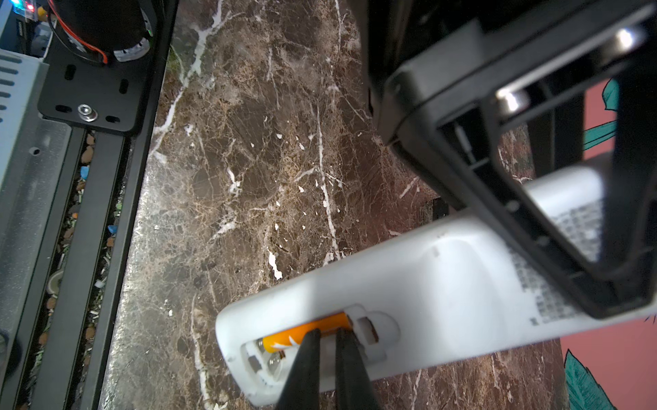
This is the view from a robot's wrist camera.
In this image, the depth of the point at (433, 269) is roughly 7.9 cm.
The point at (433, 269) lies at a distance from the point at (316, 272) of about 4.5 cm.
Weighing the point at (576, 298) against the point at (99, 292) for camera distance, the nearer is the point at (576, 298).
Between the point at (452, 369) and the point at (523, 318), the lens is nearest to the point at (523, 318).
Measured from the camera, the point at (316, 272) is 9.6 cm away.
